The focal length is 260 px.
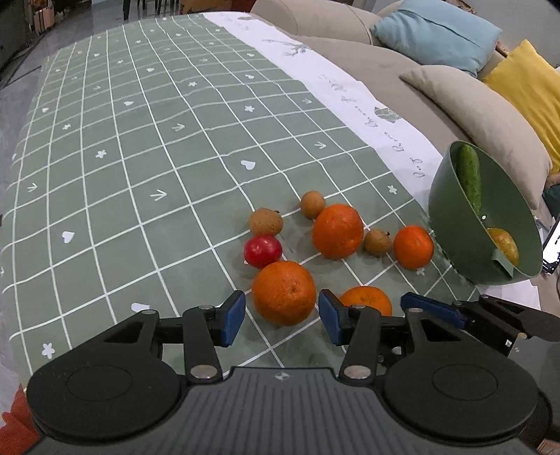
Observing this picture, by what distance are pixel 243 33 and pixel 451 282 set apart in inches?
25.49

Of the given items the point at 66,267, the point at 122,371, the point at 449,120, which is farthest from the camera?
the point at 449,120

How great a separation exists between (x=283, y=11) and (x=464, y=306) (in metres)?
0.88

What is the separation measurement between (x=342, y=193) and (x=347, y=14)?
87.5 centimetres

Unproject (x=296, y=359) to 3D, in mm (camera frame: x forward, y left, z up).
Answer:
(177, -11, -93)

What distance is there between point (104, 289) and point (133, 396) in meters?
0.16

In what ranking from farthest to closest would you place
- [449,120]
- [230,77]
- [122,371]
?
[449,120] > [230,77] > [122,371]

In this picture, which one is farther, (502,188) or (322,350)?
(502,188)

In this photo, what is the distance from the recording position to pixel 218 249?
0.21 meters

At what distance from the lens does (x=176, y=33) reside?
441mm

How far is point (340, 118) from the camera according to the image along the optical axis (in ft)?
1.15

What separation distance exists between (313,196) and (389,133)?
0.22 m

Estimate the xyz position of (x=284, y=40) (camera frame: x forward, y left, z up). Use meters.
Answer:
(0.501, -0.007, 0.464)

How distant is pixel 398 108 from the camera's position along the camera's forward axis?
0.42 metres

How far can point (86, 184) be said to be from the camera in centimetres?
20.8

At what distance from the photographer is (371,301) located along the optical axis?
0.17 metres

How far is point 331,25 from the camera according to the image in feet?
2.08

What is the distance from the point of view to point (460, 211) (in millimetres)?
205

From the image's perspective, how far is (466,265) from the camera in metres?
0.22

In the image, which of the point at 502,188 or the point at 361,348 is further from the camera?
the point at 502,188

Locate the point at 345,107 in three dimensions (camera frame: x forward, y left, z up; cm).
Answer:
(37.1, -10.1, 20.0)

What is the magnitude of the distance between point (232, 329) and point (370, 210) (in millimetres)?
210

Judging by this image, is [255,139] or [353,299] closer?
[353,299]
